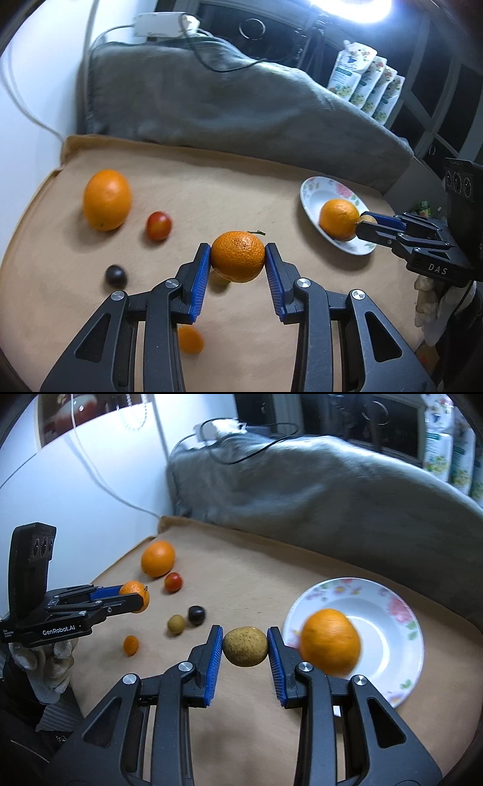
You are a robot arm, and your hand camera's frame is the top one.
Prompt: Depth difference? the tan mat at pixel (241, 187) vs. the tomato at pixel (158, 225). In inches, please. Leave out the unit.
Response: 4.5

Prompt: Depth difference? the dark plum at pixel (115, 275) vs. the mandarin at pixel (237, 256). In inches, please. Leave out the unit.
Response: 1.4

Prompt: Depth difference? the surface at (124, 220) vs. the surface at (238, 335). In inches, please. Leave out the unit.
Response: 2.1

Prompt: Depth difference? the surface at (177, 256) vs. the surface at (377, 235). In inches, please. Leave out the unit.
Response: 2.2

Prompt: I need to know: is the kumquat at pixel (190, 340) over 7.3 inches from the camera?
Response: No

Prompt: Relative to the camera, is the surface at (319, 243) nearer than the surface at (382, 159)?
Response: Yes

